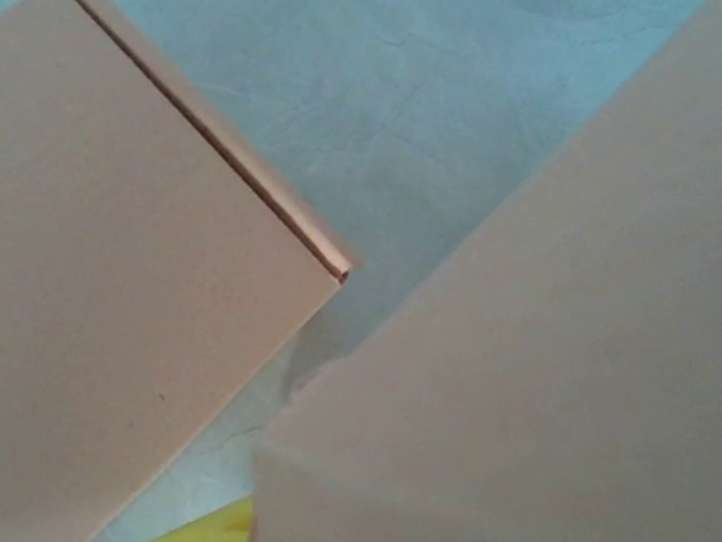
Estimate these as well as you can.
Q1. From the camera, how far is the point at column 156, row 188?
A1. ~143 mm.

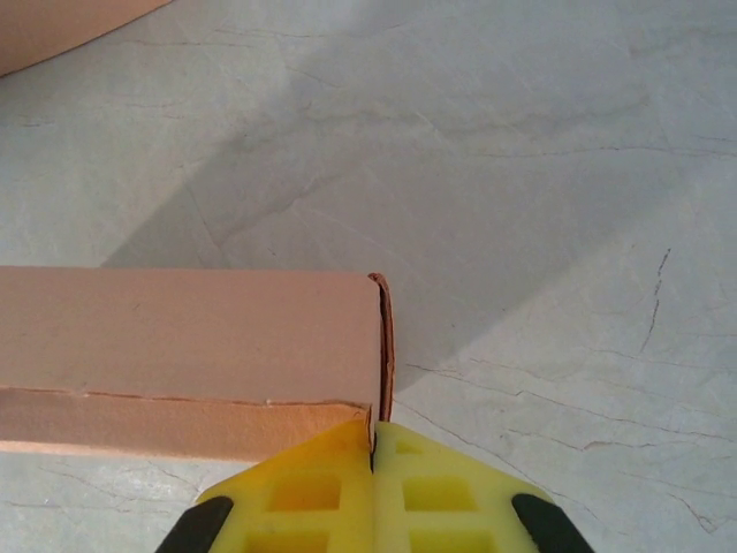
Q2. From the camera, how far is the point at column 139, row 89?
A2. ~216 mm.

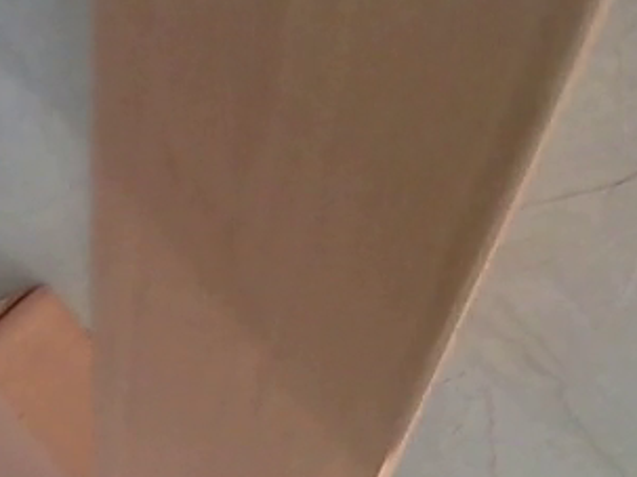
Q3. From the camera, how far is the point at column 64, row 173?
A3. ~241 mm.

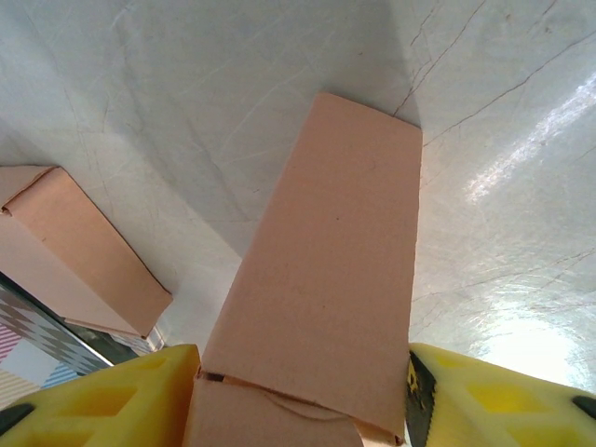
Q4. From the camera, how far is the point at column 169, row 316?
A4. ~370 mm.

